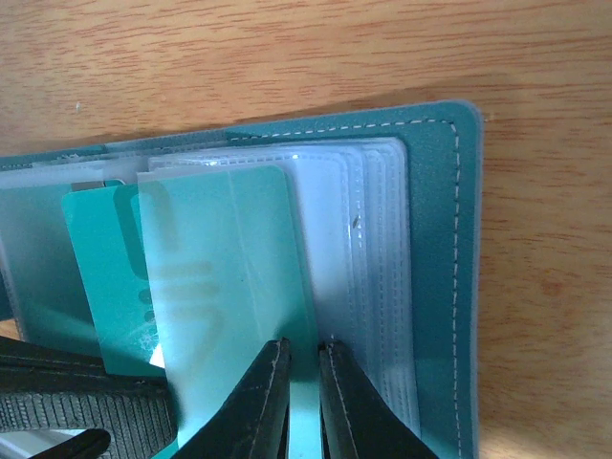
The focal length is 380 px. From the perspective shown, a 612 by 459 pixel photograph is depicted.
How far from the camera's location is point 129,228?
0.310 ft

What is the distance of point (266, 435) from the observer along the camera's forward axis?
6.2 cm

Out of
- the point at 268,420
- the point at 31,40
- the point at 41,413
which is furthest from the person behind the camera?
the point at 31,40

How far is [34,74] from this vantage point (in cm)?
11.9

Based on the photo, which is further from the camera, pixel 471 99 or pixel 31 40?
pixel 31 40

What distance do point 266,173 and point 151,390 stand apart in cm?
6.4

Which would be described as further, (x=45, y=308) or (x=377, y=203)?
(x=45, y=308)

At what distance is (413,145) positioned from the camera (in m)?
0.075

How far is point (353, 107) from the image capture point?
0.082 metres

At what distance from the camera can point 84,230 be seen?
3.86 inches

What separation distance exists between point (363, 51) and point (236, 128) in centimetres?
3.4

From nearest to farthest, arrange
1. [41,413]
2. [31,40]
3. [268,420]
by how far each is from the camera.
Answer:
[268,420]
[41,413]
[31,40]

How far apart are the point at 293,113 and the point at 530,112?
0.049 metres

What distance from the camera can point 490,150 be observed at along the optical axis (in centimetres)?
7.4

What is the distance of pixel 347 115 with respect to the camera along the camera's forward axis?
8.0 cm

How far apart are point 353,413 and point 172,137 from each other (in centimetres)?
8.1

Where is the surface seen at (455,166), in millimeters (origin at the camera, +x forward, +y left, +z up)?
(74, -30, 12)

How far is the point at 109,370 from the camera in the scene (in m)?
0.109

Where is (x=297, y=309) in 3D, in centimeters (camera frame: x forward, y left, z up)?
(8.9, 0.1, -1.9)

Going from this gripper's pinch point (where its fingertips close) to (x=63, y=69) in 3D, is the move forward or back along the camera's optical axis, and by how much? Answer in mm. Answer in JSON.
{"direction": "forward", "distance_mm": 18}

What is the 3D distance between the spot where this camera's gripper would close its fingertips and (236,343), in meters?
0.018

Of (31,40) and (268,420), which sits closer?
(268,420)

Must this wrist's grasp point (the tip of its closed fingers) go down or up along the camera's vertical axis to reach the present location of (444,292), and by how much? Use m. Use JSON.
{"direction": "up", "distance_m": 0.020}

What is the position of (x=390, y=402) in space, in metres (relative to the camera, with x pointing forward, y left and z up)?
(0.091, -0.021, -0.043)

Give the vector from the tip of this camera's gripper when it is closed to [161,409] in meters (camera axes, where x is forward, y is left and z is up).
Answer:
(0.001, 0.038, -0.014)

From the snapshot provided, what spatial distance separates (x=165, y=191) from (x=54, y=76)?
0.217ft

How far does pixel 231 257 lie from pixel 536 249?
0.215 feet
